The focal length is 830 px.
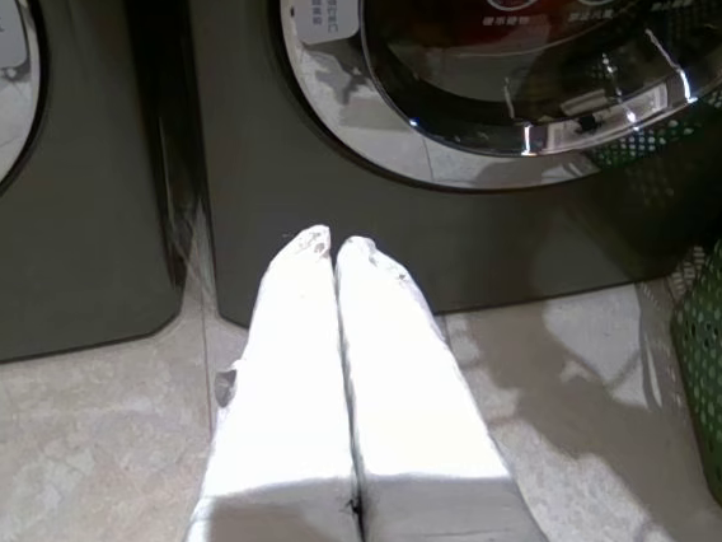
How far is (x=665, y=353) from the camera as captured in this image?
1.184m

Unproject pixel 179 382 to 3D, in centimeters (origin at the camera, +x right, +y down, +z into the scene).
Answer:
(-24.7, 14.5, 109.0)

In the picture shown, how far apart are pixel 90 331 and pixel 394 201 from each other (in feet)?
1.422

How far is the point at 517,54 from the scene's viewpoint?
2.596ft

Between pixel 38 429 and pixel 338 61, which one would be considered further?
pixel 38 429

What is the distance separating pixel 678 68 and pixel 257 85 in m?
0.403

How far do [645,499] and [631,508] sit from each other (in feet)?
0.074

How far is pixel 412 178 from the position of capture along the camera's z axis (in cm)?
87.6

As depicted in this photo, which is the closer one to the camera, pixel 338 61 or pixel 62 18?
pixel 62 18

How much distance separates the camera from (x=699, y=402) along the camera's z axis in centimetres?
110.1

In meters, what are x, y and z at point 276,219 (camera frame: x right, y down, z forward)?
(-0.099, -0.058, 0.920)

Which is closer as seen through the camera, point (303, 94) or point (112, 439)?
point (303, 94)

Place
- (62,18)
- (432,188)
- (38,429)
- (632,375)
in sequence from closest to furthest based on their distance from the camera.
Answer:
(62,18) → (432,188) → (38,429) → (632,375)

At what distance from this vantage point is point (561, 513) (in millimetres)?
1048

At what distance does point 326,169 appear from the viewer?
2.835 feet

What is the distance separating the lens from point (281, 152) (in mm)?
831

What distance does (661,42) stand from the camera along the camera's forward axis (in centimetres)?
81.5

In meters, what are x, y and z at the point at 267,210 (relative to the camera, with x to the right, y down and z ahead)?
(-0.107, -0.067, 0.906)

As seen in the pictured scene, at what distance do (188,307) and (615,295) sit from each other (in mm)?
595

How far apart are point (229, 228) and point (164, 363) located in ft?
0.839

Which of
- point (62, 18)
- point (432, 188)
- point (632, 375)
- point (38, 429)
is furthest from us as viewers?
point (632, 375)

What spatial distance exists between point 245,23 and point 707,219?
0.689 metres

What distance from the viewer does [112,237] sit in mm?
911
